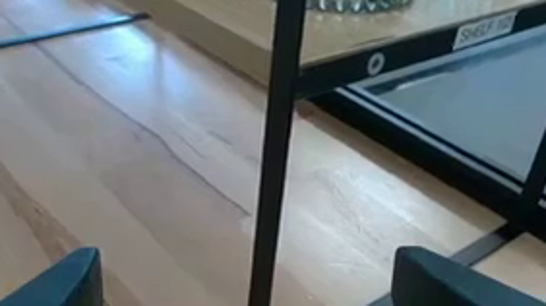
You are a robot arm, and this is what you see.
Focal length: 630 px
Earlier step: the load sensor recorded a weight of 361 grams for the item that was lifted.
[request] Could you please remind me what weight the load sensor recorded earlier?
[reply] The load sensor recorded a weight of 361 grams.
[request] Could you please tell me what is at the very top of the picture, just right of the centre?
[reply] The base of a ridged, clear glass item
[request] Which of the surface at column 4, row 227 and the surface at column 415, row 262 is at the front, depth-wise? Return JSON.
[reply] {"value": "surface at column 415, row 262"}
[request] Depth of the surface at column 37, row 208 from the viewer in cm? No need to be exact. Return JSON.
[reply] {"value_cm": 35}
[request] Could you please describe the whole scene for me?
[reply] The view looks down at a light wood floor with a black metal-framed piece of furniture standing on it. Part of a ridged glass item rests on a wooden surface at the top, and a white label is stuck to the dark frame. Two dark gripper fingertips show at the bottom corners.
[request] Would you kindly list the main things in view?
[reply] Wood floor, black metal frame, wooden shelf, ridged glass item, white label, gripper fingertips
